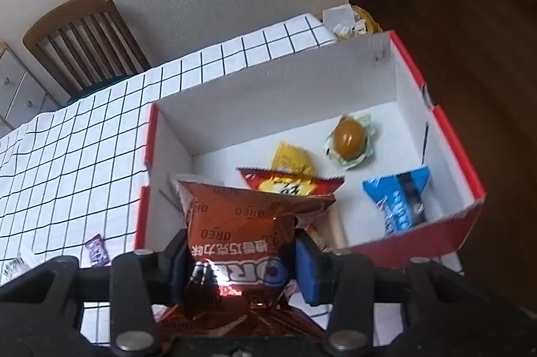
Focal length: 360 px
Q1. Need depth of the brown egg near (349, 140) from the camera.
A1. 37.4 centimeters

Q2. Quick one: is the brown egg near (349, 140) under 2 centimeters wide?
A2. No

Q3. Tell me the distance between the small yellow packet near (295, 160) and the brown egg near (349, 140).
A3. 6.4 centimeters

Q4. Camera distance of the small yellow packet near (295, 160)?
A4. 36.5 centimeters

